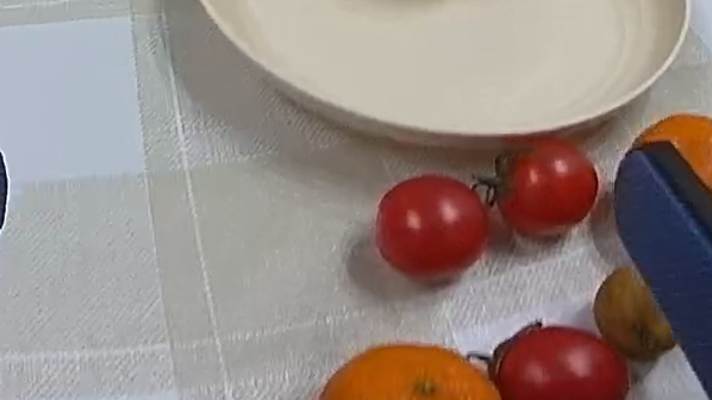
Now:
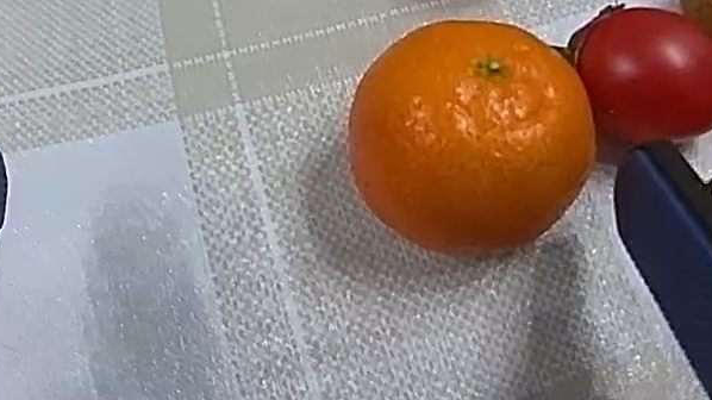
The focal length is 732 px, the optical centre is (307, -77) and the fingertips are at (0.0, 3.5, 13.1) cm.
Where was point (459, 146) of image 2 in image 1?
out of view
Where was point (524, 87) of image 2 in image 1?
out of view
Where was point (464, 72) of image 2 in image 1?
[405, 389]
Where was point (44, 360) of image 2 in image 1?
out of view
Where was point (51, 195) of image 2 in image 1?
out of view
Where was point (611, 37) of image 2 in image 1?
[527, 350]
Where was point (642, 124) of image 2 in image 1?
out of view
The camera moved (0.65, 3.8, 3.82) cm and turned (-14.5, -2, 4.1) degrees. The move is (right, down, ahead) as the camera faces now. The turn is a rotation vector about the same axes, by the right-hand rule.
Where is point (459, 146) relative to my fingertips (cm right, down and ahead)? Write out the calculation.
Match in image 1: out of view, so can't triangulate
Estimated depth ≈ 10.7 cm
Right of the camera ≈ 2.3 cm
Down from the camera ≈ 3.4 cm
Offset = (right, down, depth) − fingertips = (2.3, 3.4, 10.7) − (0.0, 3.5, 13.1) = (2.3, -0.1, -2.4) cm
If I closed now, would that point be between the fingertips? maybe
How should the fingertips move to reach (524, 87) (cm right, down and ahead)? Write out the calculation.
Match in image 1: out of view, so can't triangulate
Estimated depth ≈ 11.2 cm
Right of the camera ≈ 3.5 cm
Down from the camera ≈ 2.6 cm
Offset = (right, down, depth) − fingertips = (3.5, 2.6, 11.2) − (0.0, 3.5, 13.1) = (3.5, -0.9, -1.9) cm
If I closed now, would that point be between the fingertips? maybe
